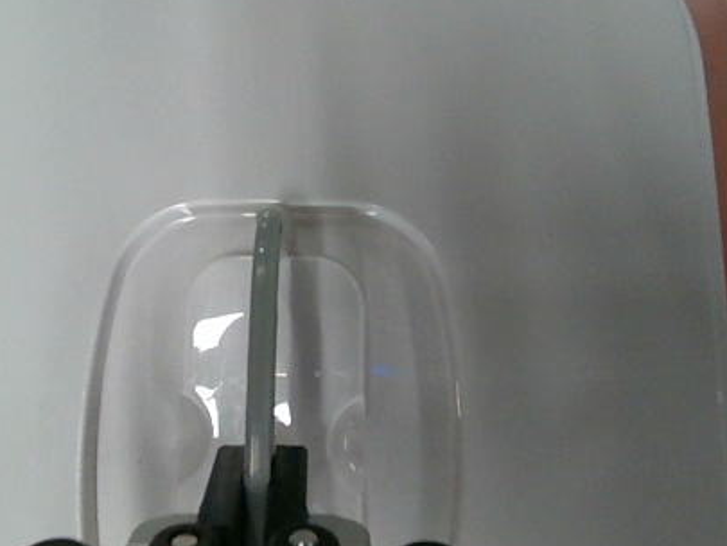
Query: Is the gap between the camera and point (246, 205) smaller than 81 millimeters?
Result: No.
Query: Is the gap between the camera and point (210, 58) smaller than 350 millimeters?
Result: Yes.
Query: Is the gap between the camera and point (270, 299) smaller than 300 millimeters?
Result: Yes.
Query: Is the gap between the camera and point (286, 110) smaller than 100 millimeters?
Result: No.
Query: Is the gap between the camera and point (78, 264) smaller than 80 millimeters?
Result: No.
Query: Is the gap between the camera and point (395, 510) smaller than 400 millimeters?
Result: Yes.
